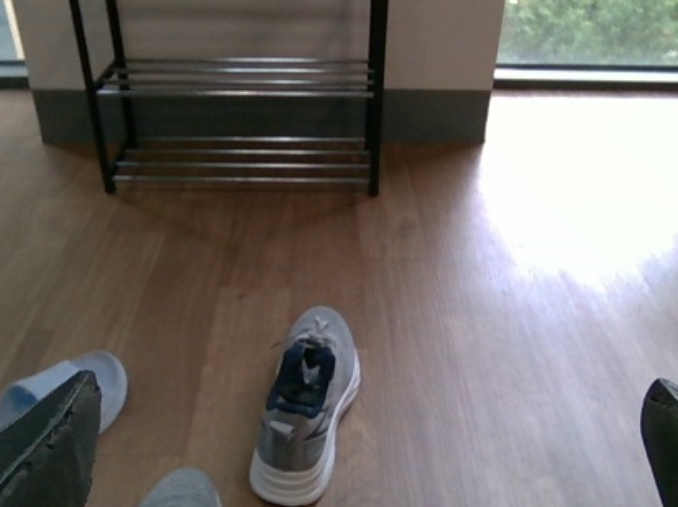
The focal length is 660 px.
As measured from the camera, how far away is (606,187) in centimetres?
123.6

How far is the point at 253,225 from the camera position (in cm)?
109.9

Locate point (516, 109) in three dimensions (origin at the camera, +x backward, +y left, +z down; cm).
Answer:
(-156.4, -42.1, -34.4)

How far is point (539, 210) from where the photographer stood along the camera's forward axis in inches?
45.49

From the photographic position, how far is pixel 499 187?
4.020 feet

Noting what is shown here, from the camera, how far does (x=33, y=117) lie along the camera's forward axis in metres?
1.478

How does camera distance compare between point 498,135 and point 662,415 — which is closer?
point 662,415

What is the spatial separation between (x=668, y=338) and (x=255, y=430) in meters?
0.557

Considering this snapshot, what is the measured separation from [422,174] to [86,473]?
1.205 meters

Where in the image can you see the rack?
(238, 30)

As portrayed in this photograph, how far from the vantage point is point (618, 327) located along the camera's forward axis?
892 mm

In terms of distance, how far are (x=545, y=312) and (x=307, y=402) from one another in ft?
1.424

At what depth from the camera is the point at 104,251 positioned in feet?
3.332

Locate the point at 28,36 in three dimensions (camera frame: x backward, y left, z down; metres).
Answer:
(-1.225, 0.595, -0.416)

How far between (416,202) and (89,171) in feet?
2.067

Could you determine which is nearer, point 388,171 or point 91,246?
point 91,246

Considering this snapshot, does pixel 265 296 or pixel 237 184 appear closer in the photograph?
pixel 265 296

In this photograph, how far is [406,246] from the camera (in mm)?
1045
